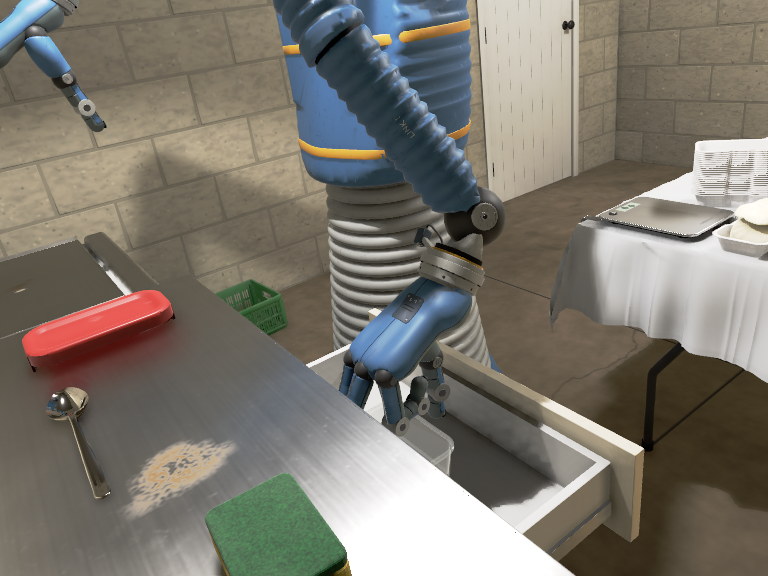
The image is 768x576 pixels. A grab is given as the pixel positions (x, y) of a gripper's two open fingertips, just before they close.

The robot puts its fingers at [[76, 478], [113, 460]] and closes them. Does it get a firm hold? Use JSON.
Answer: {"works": false, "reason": "slips"}

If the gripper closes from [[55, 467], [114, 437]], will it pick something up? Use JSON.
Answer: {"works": true}

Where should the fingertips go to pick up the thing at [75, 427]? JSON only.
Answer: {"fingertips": [[66, 454], [101, 438]]}

